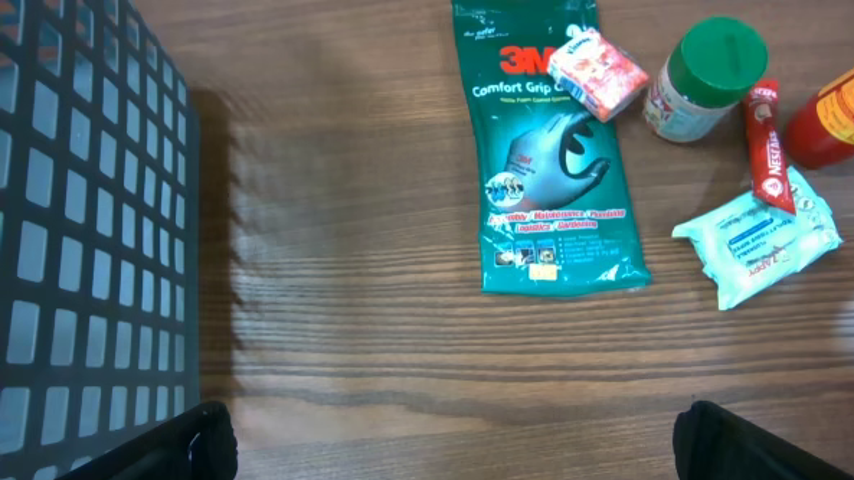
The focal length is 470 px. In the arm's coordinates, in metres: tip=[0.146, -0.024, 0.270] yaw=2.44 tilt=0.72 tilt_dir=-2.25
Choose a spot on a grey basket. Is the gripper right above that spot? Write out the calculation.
Grey basket: pixel (97, 114)
Going straight down, the gripper lands at: (465, 397)
Gap right in the image ≈ -0.217 m
Gap up in the image ≈ 0.159 m
Image right, in the arm's axes = (cos(yaw), sin(yaw)) = (cos(2.44), sin(2.44)) = (-0.764, 0.645)
Image up, in the arm's axes = (-sin(yaw), cos(yaw)) = (-0.645, -0.764)
Move = gap right * image right + gap up * image up = -0.217 * (-0.764, 0.645) + 0.159 * (-0.645, -0.764) = (0.063, -0.261) m
New position = tip + move = (0.146, -0.024) + (0.063, -0.261) = (0.209, -0.285) m
Distance to move = sqrt(0.063^2 + (-0.261)^2) = 0.268 m
Lined up (within 0.02 m)? 0.268 >= 0.02, so no
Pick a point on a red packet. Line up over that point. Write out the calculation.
Red packet: pixel (766, 153)
Going straight down, the gripper lands at: (465, 397)
Gap right in the image ≈ 0.246 m
Gap up in the image ≈ 0.196 m
Image right, in the arm's axes = (cos(yaw), sin(yaw)) = (cos(2.44), sin(2.44)) = (-0.764, 0.645)
Image up, in the arm's axes = (-sin(yaw), cos(yaw)) = (-0.645, -0.764)
Move = gap right * image right + gap up * image up = 0.246 * (-0.764, 0.645) + 0.196 * (-0.645, -0.764) = (-0.314, 0.009) m
New position = tip + move = (0.146, -0.024) + (-0.314, 0.009) = (-0.168, -0.015) m
Distance to move = sqrt((-0.314)^2 + 0.009^2) = 0.314 m
Lined up already (within 0.02 m)? 0.314 >= 0.02, so no
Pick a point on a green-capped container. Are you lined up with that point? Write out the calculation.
Green-capped container: pixel (715, 67)
Going straight down, the gripper lands at: (465, 397)
Gap right in the image ≈ 0.184 m
Gap up in the image ≈ 0.241 m
Image right, in the arm's axes = (cos(yaw), sin(yaw)) = (cos(2.44), sin(2.44)) = (-0.764, 0.645)
Image up, in the arm's axes = (-sin(yaw), cos(yaw)) = (-0.645, -0.764)
Move = gap right * image right + gap up * image up = 0.184 * (-0.764, 0.645) + 0.241 * (-0.645, -0.764) = (-0.296, -0.065) m
New position = tip + move = (0.146, -0.024) + (-0.296, -0.065) = (-0.150, -0.089) m
Distance to move = sqrt((-0.296)^2 + (-0.065)^2) = 0.303 m
Lined up (within 0.02 m)? 0.303 >= 0.02, so no
